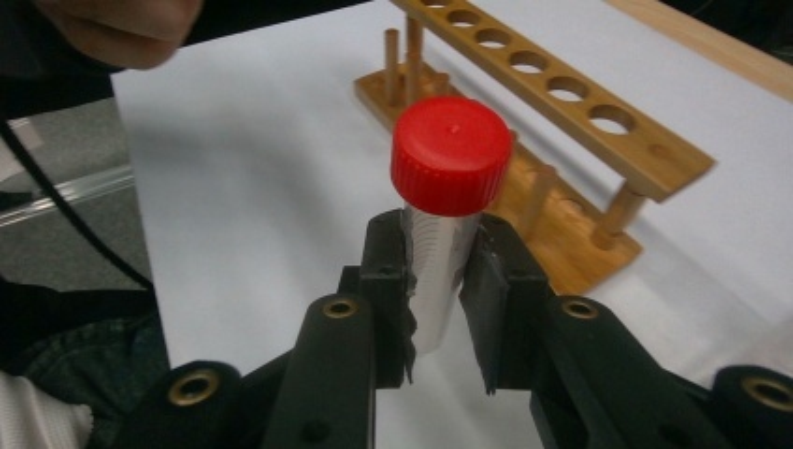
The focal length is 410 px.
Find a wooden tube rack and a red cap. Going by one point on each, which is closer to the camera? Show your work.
Wooden tube rack: pixel (582, 247), depth ≈ 23.9 cm
Red cap: pixel (453, 139), depth ≈ 5.7 cm
Depths: 5.7 < 23.9
Closer: red cap
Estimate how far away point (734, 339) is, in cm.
22.1
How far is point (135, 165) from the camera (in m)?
0.30
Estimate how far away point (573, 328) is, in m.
0.07
